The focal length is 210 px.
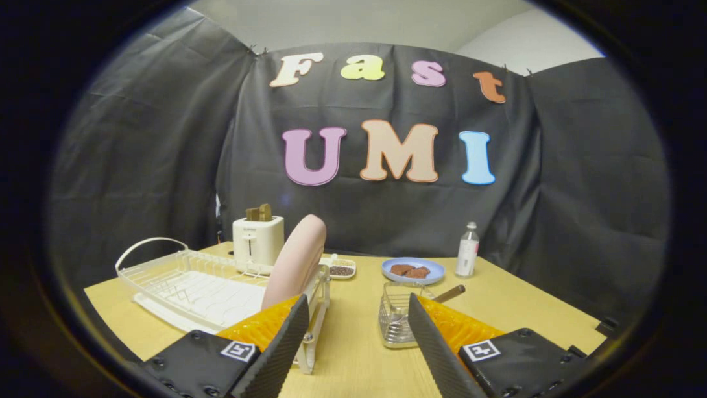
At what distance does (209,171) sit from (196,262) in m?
0.586

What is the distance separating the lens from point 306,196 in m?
1.017

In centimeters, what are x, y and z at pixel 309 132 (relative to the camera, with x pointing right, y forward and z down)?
(-22.2, 101.0, -38.4)

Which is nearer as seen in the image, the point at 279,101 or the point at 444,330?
the point at 444,330

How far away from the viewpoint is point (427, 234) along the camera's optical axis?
3.130ft

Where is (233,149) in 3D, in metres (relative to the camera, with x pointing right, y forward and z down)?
(-0.613, 0.934, -0.303)

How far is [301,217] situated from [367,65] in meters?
1.038

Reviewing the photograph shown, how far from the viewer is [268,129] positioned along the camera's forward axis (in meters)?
0.977

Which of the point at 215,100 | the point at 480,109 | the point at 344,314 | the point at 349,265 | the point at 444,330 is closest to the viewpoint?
the point at 444,330

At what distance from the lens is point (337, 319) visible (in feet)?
1.210

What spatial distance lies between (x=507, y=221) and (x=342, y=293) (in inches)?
36.64

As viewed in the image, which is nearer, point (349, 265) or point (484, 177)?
point (349, 265)

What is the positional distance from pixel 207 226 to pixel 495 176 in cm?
149.9

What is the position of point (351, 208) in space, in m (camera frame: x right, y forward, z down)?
(-0.008, 1.002, 0.052)

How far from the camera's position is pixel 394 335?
25.8 centimetres

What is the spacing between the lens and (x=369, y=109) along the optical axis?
38.72 inches

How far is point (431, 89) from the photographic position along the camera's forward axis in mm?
965

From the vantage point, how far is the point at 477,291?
449mm

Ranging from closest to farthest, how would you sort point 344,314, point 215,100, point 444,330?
point 444,330
point 344,314
point 215,100

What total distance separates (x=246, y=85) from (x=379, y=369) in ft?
4.730

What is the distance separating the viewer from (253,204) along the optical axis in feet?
3.272

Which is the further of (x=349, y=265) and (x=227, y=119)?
(x=227, y=119)

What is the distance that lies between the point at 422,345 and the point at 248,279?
54.6cm
